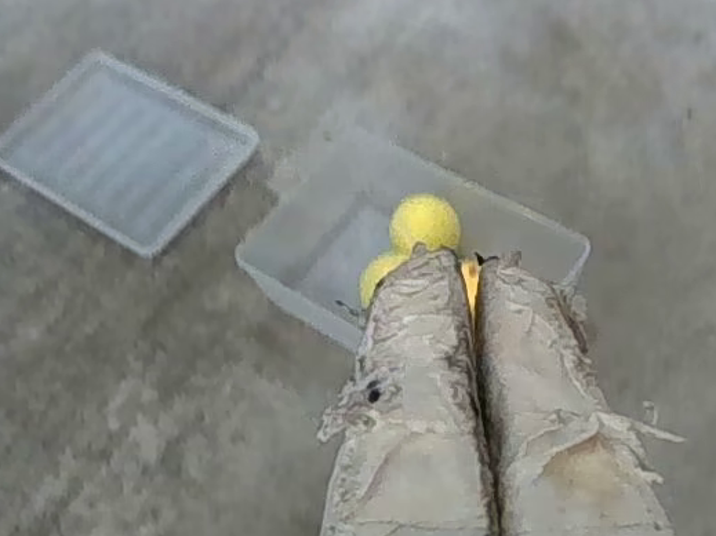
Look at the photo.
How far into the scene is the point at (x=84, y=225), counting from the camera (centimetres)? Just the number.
96.4
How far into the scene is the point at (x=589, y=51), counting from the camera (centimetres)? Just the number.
97.5
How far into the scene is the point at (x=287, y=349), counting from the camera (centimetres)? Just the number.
83.8
